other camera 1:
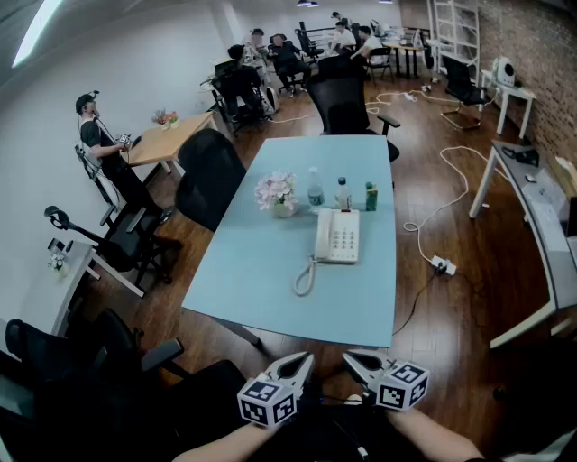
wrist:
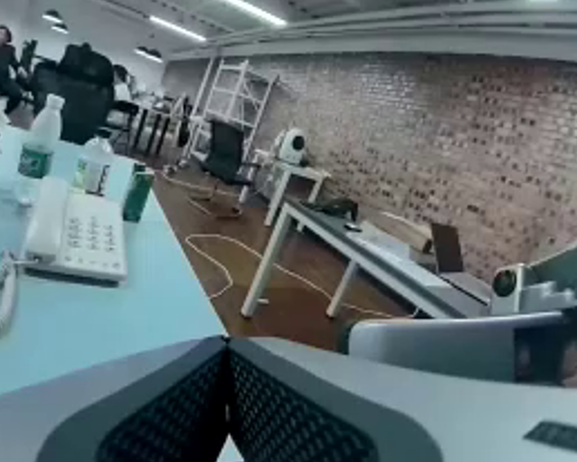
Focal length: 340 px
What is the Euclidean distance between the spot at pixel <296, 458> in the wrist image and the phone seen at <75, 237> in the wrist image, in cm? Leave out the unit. 53
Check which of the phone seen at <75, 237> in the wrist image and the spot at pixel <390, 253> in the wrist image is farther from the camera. spot at pixel <390, 253> in the wrist image
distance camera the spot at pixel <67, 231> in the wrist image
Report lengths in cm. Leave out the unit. 48
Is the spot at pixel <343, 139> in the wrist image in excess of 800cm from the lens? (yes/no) no
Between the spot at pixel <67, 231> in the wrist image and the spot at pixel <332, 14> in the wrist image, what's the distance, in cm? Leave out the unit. 459
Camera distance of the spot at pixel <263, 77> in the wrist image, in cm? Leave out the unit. 480
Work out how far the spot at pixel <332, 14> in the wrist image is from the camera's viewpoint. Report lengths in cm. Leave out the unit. 393
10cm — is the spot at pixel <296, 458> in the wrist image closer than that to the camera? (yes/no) yes
